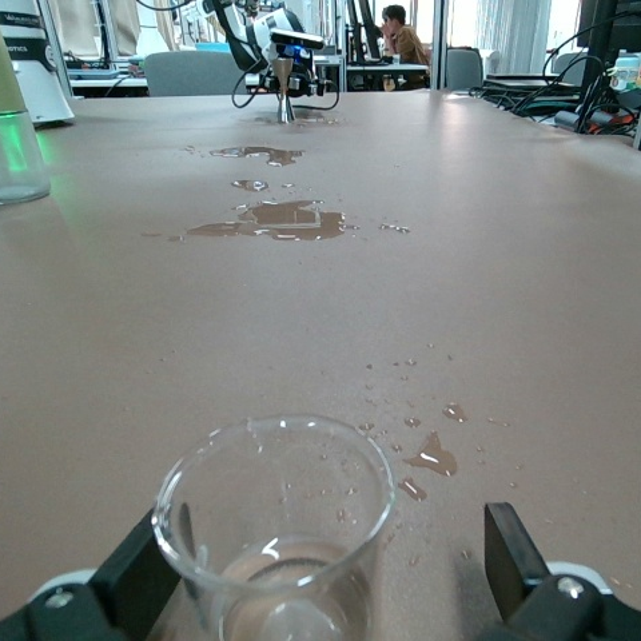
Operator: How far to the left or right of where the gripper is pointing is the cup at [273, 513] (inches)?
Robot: Laterally, the cup at [273, 513] lies away from the gripper tips by 0.9 in left.
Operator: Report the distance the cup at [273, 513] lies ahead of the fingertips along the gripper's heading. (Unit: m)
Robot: The approach-axis offset between the TCP and the cup at [273, 513] is 0.015 m.
